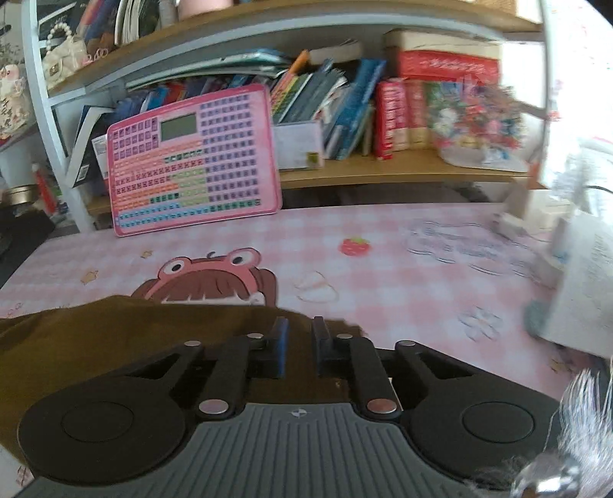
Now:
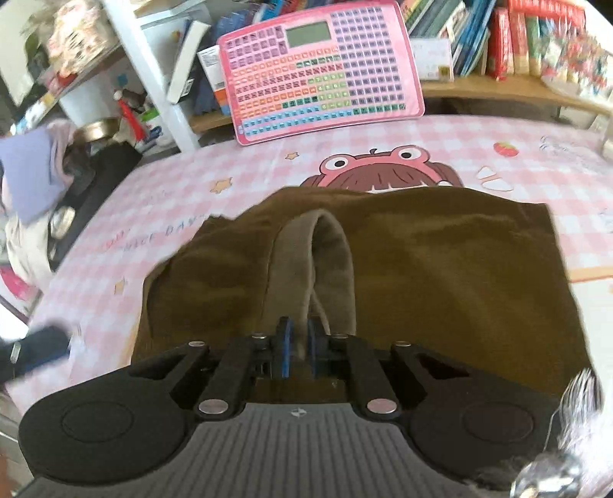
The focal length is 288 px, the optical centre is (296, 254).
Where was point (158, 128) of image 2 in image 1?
[65, 205]
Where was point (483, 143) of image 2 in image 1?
[329, 241]
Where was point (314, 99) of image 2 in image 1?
[176, 195]
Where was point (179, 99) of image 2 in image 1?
[74, 184]
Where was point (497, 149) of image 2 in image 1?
[344, 246]
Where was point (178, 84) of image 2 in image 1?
[73, 170]
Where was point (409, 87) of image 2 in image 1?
[266, 180]
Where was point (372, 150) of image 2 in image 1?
[210, 254]
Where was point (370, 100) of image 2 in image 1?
[226, 196]
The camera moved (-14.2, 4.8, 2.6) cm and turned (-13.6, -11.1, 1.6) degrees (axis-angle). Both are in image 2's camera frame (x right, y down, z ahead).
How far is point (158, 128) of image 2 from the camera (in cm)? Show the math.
Same point in image 1: (65, 205)
Lens distortion: too large to triangulate
Depth by eye ≈ 56.8 cm
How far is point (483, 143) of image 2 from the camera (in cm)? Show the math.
Same point in image 1: (329, 241)
Lens distortion: too large to triangulate
Depth by eye ≈ 30.3 cm
